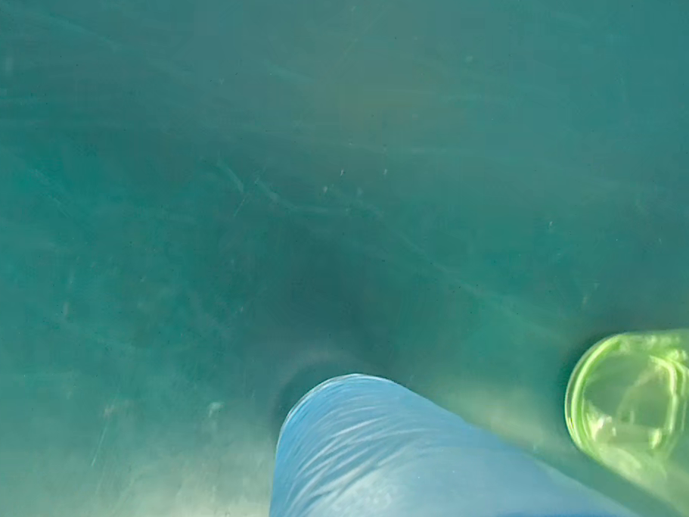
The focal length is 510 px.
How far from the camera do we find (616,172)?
26.3cm

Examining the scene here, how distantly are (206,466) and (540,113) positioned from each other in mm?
208

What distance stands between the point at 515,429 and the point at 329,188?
136 mm

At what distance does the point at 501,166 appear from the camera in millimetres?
248

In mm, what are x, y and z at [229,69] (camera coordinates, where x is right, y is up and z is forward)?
(-50, 72, 219)

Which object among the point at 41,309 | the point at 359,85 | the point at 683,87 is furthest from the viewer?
the point at 683,87

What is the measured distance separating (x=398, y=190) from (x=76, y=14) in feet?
0.49

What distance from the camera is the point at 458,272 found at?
9.50 inches

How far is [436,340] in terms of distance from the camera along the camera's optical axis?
9.34 inches

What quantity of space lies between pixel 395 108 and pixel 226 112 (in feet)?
0.24

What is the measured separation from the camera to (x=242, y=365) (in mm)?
214

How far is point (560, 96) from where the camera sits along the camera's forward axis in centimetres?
25.7

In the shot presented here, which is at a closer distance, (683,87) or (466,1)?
(466,1)

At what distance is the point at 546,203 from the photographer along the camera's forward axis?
0.831 feet

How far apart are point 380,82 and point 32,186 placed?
0.15 metres

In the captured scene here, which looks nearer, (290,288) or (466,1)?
(290,288)

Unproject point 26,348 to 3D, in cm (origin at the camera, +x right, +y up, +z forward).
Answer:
(-13.3, -3.5, 19.0)

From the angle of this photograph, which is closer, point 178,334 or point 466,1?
point 178,334

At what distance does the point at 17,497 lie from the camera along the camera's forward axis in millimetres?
185

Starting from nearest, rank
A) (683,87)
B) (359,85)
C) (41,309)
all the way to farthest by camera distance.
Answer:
(41,309) < (359,85) < (683,87)

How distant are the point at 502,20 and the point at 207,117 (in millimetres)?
134

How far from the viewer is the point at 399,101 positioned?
0.779 feet

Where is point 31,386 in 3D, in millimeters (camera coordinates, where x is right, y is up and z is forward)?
(-132, -50, 190)
